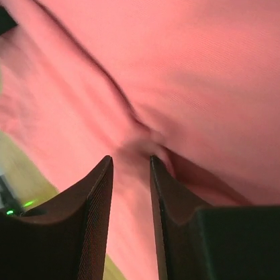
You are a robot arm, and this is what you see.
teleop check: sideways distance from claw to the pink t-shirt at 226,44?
I'd say 3.9 cm to the right.

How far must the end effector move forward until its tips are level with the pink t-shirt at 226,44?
0.7 cm or so.

